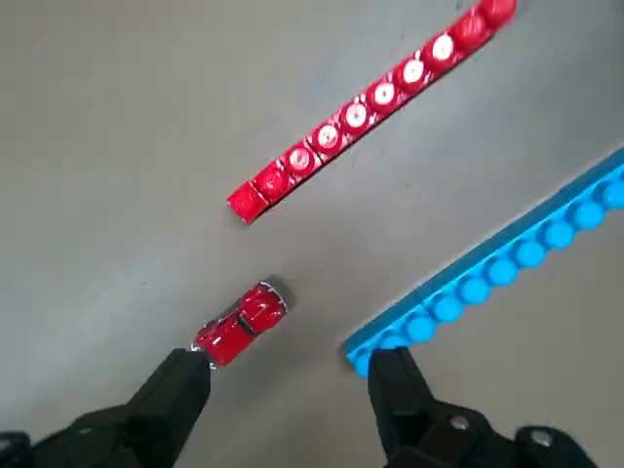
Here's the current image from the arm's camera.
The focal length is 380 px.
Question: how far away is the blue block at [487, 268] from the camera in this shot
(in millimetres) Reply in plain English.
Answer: From the viewpoint of this photo, the blue block at [487, 268] is 359 mm away.

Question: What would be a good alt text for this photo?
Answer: A red toy car and two studded toy bricks, one red and one blue, lie on a plain grey surface in front of a black gripper.

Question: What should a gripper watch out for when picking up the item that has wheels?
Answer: It may roll away if nudged

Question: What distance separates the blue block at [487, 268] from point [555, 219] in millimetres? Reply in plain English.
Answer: The distance separating the blue block at [487, 268] and point [555, 219] is roughly 82 mm.

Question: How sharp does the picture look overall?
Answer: Slightly soft, but objects are clear

